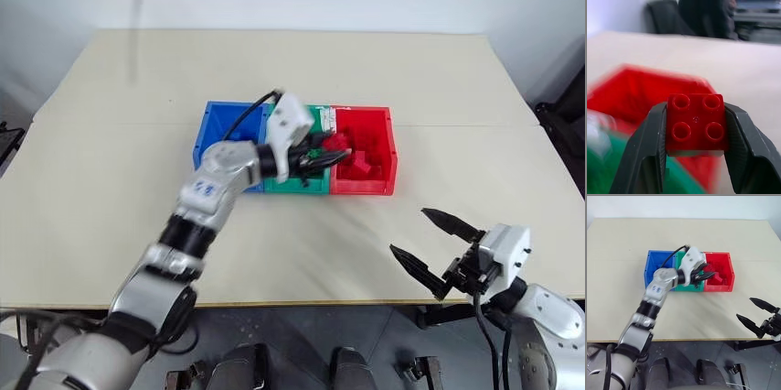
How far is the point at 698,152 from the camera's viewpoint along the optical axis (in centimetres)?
8.2

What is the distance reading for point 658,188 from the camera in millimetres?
67

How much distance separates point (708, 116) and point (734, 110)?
1.4 centimetres

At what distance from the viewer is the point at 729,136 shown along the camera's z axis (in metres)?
0.080

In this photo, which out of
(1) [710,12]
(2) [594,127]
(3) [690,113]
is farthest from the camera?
(1) [710,12]

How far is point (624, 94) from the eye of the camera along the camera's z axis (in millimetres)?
249

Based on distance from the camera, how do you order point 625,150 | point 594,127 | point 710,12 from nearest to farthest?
1. point 625,150
2. point 594,127
3. point 710,12

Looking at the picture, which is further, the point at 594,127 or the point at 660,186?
the point at 594,127

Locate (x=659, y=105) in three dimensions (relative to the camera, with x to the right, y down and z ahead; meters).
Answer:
(-0.014, 0.005, 0.090)

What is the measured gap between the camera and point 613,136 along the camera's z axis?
5.85 inches

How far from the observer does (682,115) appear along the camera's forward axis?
8.9 cm

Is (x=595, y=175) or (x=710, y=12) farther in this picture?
(x=710, y=12)

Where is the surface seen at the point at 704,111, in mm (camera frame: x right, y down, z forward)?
(12, 8, 89)

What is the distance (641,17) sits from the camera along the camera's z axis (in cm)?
90.6

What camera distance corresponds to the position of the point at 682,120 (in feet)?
0.286

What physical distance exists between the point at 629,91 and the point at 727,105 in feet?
0.659

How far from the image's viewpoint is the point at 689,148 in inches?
3.16

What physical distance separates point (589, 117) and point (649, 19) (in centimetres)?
93.5

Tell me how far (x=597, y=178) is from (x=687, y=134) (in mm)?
157

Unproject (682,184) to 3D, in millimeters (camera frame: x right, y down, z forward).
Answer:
(-1, 61, 110)

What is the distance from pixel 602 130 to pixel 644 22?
91.9 cm

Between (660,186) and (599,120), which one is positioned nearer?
(660,186)
